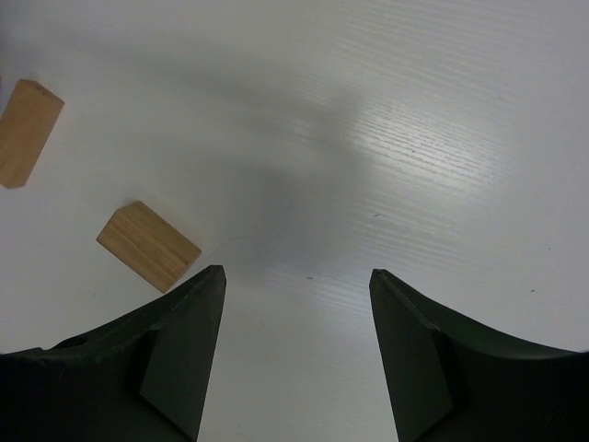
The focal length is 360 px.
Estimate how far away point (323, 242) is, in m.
0.26
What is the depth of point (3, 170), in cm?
25.2
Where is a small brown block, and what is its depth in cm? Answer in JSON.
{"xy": [135, 235], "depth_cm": 24.1}
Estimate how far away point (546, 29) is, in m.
0.21
